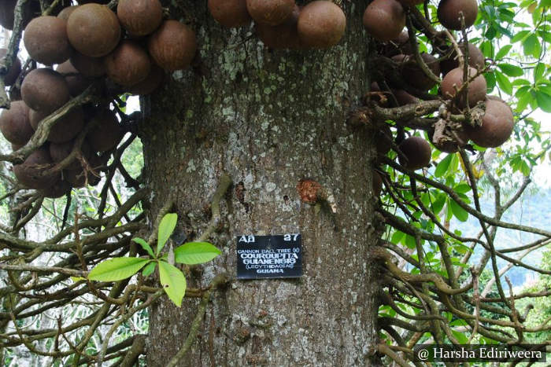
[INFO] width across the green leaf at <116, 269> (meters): 0.06
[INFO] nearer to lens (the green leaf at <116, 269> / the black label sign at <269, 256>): green leaf
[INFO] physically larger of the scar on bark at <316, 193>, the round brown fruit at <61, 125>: round brown fruit
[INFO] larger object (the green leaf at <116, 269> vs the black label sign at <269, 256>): black label sign
